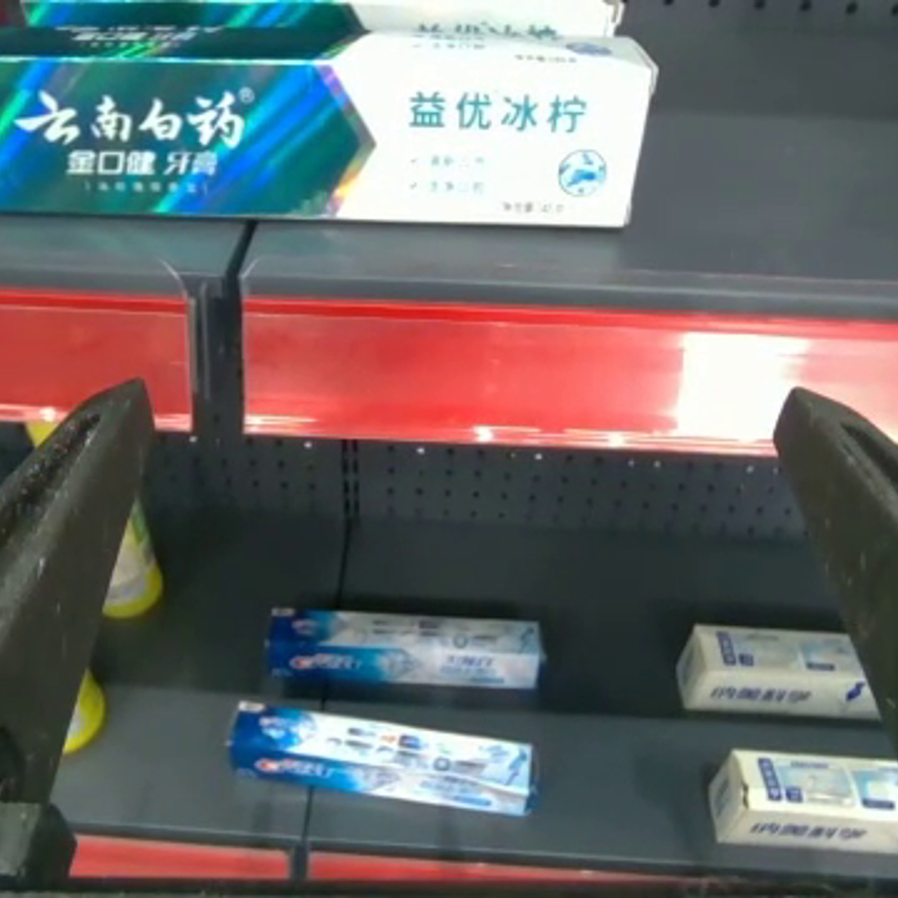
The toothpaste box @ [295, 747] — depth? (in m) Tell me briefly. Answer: Looks like 0.524 meters.
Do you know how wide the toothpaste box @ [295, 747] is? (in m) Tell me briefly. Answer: Best guess: 0.047 meters.
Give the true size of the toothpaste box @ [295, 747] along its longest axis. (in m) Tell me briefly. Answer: I make the toothpaste box @ [295, 747] about 0.199 meters.
